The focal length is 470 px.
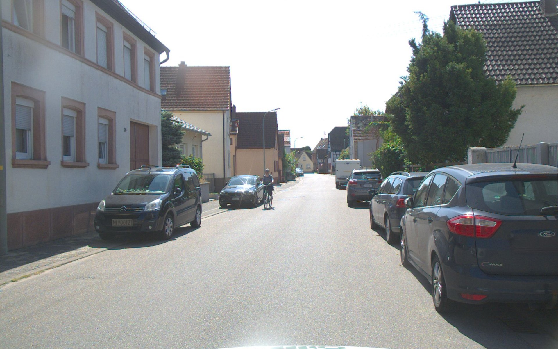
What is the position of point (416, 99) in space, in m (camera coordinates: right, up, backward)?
(5.24, 2.72, -18.56)

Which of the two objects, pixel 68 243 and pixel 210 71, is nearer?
pixel 68 243

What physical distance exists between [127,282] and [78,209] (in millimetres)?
6503

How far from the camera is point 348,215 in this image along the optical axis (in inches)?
679

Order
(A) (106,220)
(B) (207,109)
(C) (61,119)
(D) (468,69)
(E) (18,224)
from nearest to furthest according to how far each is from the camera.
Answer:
1. (E) (18,224)
2. (A) (106,220)
3. (C) (61,119)
4. (D) (468,69)
5. (B) (207,109)

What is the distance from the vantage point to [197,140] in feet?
108

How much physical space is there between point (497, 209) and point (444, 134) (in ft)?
41.4

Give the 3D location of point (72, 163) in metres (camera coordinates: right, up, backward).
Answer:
(-5.54, 0.21, -12.30)

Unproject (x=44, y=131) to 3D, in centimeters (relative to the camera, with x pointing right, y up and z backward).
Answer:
(-575, 93, -1125)

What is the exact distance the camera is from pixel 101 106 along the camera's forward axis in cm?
1405

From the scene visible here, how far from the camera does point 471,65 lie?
17.2m

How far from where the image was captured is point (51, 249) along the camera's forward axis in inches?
407

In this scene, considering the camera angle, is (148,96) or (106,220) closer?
(106,220)

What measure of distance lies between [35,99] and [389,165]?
20079 mm

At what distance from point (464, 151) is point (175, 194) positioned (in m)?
10.9

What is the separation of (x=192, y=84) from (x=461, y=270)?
38587 mm

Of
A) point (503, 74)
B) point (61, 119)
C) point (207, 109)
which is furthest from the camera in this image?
point (207, 109)

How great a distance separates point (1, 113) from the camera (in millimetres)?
9299

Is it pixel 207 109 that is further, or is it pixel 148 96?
pixel 207 109

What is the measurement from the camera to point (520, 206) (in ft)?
17.2

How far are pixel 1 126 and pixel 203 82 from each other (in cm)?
3282

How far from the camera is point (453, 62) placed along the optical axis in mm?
17569

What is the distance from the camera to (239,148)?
58.2 metres
